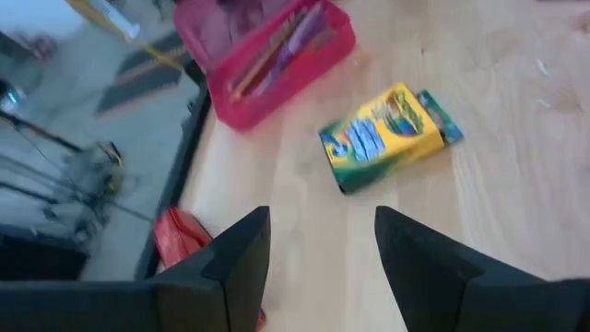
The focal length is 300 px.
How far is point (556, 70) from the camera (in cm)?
24.1
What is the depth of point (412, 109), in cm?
26.0
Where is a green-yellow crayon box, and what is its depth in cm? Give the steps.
Location: (389, 137)
Edges: (328, 161), (439, 107)
Size in pixels = √((439 - 328)² + (161 - 107)²) = 123 px
Real size ≈ 11.5 cm
Distance from the camera = focal length · real size / size in pixels = 300 · 11.5 / 123 = 28.0 cm
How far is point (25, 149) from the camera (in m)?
3.385
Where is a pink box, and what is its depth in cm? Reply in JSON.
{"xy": [268, 55], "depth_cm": 44.9}
